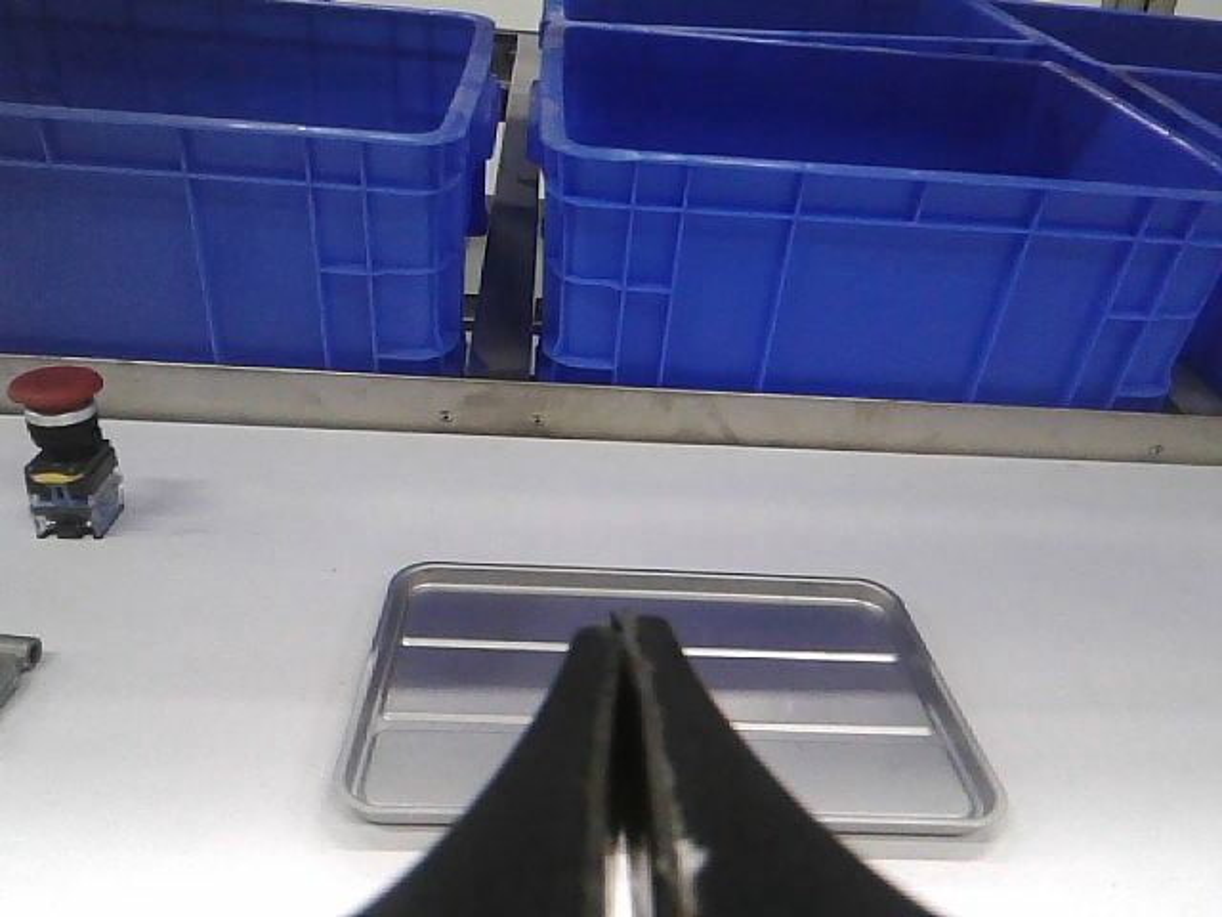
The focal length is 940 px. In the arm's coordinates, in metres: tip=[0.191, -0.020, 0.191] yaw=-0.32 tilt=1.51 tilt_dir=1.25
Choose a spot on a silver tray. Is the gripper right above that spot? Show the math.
Silver tray: pixel (816, 667)
Where the gripper would land: below the picture
Error right in the picture: about 0.093 m
Error up in the picture: about 0.241 m
Picture right, in the arm's axes = (cos(yaw), sin(yaw)) = (cos(-0.32), sin(-0.32)) = (0.949, -0.315)
Picture up, in the arm's axes = (-sin(yaw), cos(yaw)) = (0.315, 0.949)
Move = error right * picture right + error up * picture up = 0.093 * (0.949, -0.315) + 0.241 * (0.315, 0.949) = (0.164, 0.199) m
New position = tip + move = (0.191, -0.020) + (0.164, 0.199) = (0.355, 0.179) m
Distance to move = sqrt(0.164^2 + 0.199^2) = 0.258 m
Lined up (within 0.02 m)? 0.258 >= 0.02, so no
